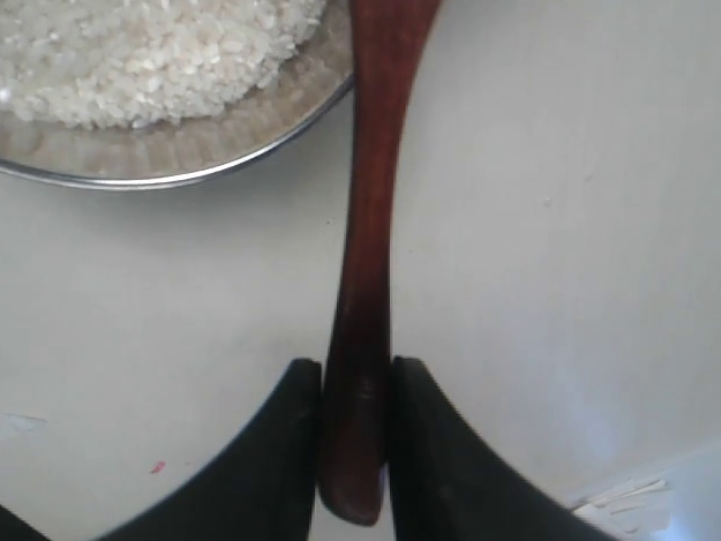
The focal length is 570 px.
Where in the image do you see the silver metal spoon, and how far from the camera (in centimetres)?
This photo doesn't show any silver metal spoon.
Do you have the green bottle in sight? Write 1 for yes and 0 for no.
0
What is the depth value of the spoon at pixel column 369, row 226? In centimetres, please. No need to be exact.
Around 10 cm.
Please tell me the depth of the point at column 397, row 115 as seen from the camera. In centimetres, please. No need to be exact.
Its depth is about 10 cm.
